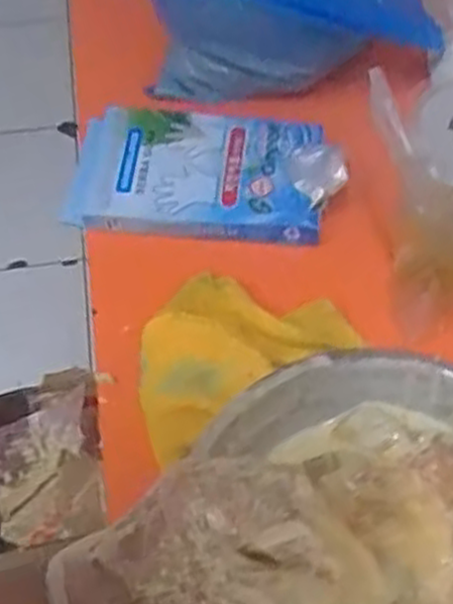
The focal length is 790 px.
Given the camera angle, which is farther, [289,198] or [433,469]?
[289,198]

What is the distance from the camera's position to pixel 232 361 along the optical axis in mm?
542

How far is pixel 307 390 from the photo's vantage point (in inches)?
19.27

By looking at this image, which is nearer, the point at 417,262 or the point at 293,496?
the point at 293,496

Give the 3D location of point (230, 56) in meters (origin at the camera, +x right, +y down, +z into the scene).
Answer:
(0.003, -0.206, 0.656)

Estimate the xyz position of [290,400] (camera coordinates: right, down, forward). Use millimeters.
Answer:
(39, 61, 487)

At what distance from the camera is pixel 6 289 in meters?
1.76

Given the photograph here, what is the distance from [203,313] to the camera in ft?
1.82

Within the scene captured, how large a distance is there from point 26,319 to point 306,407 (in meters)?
1.41

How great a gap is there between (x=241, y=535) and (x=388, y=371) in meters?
0.17

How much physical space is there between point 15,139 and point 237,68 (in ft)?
4.41

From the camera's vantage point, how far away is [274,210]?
2.027 ft

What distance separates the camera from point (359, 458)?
485 millimetres

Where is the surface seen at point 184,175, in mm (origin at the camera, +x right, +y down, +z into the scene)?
(-34, -103, 639)

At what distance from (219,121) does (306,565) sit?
41.1 centimetres

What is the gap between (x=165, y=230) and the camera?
61.7cm

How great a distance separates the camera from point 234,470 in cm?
37.2

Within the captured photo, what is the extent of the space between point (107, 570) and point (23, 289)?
1.47 m

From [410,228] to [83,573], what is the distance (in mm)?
290

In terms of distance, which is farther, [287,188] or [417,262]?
[287,188]

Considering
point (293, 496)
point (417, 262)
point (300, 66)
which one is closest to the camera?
point (293, 496)

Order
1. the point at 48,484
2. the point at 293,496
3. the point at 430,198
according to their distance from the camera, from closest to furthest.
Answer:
the point at 293,496 < the point at 430,198 < the point at 48,484

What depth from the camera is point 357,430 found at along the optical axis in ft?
1.64
